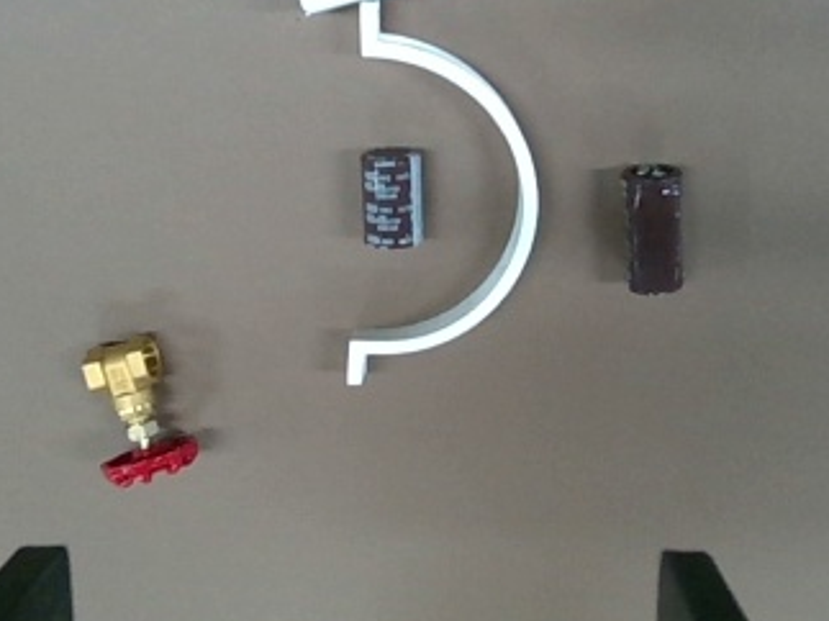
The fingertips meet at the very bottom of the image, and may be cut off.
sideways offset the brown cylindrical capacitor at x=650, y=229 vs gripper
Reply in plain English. The TCP must translate sideways to align with the brown cylindrical capacitor at x=650, y=229, by 12.1 centimetres to the right.
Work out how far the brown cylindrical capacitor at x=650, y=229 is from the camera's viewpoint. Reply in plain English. From where the picture was taken, the brown cylindrical capacitor at x=650, y=229 is about 49.4 centimetres away.
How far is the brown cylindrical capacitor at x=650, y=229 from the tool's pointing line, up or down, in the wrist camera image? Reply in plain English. Measured in the wrist cam image, the brown cylindrical capacitor at x=650, y=229's vertical distance from the end effector's aim line is 3.3 centimetres up.
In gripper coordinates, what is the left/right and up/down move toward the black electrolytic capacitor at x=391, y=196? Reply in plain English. In the gripper's own frame, pointing the fingers straight at the black electrolytic capacitor at x=391, y=196 calls for a shift of 0.7 centimetres to the left and 5.0 centimetres up.
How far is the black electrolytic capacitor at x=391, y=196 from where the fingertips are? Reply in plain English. The Euclidean distance from the gripper fingertips to the black electrolytic capacitor at x=391, y=196 is 33.3 centimetres.
